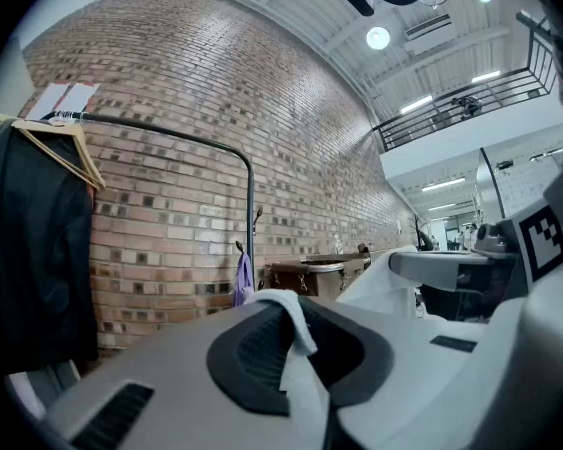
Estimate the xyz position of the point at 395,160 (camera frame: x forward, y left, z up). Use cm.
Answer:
(257.5, -245.7, 139.1)

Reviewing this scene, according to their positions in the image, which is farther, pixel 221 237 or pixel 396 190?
pixel 396 190

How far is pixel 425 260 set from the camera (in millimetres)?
103

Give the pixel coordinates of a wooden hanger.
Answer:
(79, 164)

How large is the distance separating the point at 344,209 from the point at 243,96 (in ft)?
4.415

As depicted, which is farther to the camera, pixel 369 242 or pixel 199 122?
pixel 369 242

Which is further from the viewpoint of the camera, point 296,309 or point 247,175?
point 247,175

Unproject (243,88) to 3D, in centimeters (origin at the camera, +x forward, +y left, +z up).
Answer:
(90.8, 31.8, 105.5)

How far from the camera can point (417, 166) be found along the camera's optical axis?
220.4 cm

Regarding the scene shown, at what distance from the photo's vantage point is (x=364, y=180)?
6.370ft

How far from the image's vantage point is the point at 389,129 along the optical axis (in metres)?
2.812

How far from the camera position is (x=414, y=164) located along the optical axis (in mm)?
2252

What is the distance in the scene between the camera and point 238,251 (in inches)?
29.83

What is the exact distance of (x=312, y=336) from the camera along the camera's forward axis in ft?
0.288

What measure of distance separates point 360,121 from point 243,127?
302.8 cm

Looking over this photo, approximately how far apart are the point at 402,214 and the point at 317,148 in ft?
11.907

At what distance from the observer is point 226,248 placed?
0.724 meters

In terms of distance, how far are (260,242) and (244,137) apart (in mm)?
665
